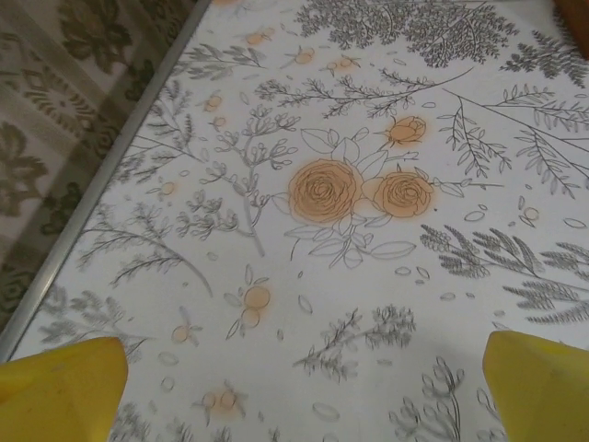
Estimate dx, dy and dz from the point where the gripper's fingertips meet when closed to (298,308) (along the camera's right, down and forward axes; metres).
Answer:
(-0.001, 0.007, 0.074)

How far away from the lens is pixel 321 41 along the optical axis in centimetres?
24.3

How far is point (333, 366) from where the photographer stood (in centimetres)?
15.3

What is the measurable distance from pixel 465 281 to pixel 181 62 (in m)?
0.249

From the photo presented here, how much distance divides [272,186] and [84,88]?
0.205 m

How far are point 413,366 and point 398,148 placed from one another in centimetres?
10.8

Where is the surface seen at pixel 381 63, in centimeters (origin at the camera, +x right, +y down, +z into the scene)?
(5.2, -9.7, 22.0)

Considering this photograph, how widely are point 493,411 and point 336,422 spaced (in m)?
0.060

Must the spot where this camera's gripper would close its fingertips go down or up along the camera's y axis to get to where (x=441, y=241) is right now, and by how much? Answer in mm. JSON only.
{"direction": "up", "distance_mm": 25}

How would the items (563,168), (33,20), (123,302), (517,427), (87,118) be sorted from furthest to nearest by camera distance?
(87,118), (33,20), (123,302), (563,168), (517,427)

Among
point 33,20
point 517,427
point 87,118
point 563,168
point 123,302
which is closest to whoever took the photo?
point 517,427

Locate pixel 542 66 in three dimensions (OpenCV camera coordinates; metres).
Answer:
(0.132, -0.083, 0.191)

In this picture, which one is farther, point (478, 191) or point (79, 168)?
point (79, 168)

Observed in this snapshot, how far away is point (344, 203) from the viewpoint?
0.186m

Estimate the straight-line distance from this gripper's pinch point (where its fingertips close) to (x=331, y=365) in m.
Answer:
0.067

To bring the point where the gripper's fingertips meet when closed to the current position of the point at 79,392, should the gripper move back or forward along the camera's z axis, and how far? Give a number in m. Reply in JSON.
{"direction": "back", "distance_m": 0.017}

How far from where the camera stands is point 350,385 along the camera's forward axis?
0.487ft

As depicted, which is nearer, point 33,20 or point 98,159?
point 33,20

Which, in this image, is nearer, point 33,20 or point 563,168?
point 563,168

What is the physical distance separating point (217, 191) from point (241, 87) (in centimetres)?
8.1

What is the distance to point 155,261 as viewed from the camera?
200 millimetres

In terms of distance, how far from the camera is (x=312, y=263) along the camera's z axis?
0.577 feet

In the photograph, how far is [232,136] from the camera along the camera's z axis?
225 mm

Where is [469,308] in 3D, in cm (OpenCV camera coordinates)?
(7.2, 3.6, 15.0)

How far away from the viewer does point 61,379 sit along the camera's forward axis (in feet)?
0.235

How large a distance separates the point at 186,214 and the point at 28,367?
0.454 ft

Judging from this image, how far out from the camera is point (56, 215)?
286mm
